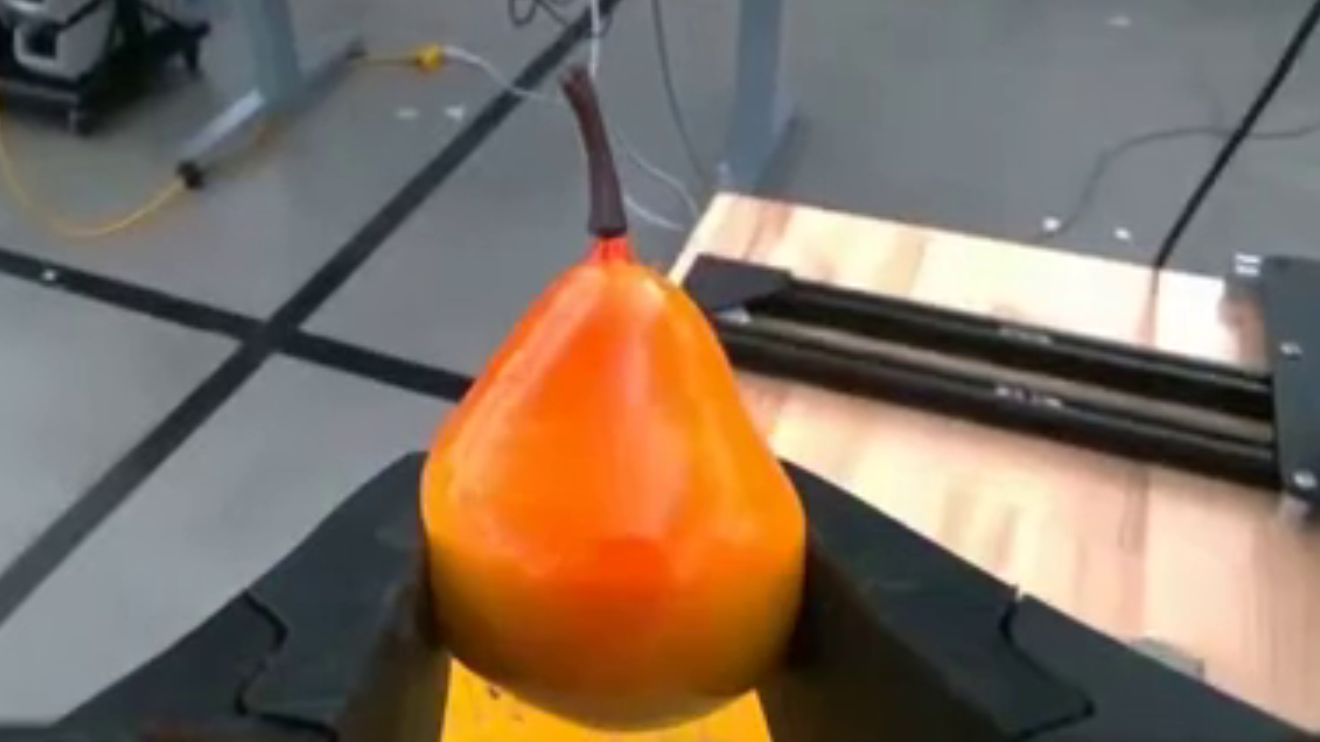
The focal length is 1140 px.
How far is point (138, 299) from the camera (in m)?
2.230
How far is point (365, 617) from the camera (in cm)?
7.2
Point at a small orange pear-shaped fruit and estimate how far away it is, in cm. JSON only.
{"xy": [614, 519], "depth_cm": 7.5}
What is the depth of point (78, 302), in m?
2.233
